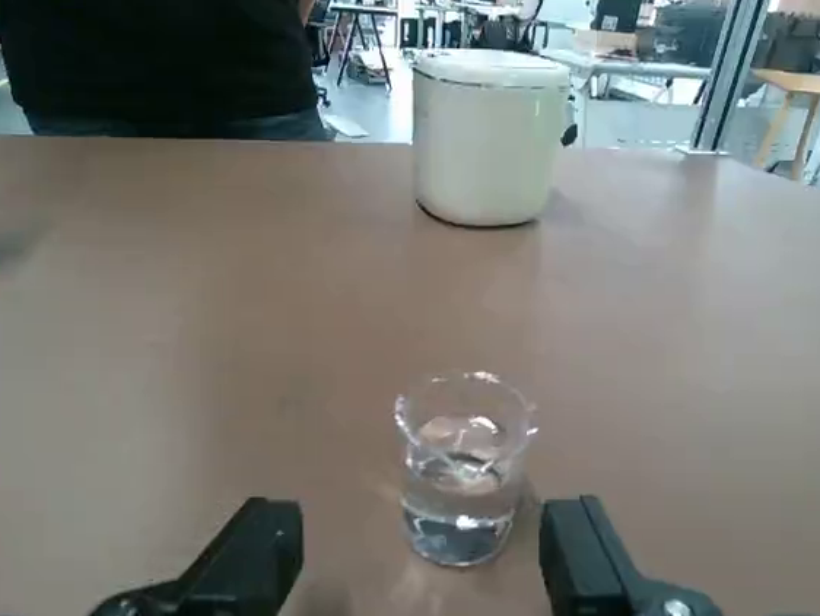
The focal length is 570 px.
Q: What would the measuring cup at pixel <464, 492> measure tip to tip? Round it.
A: About 7 cm, I think.
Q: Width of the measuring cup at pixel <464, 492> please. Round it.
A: Just about 4 cm.
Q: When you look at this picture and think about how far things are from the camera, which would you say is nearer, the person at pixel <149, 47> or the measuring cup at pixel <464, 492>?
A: That's the measuring cup.
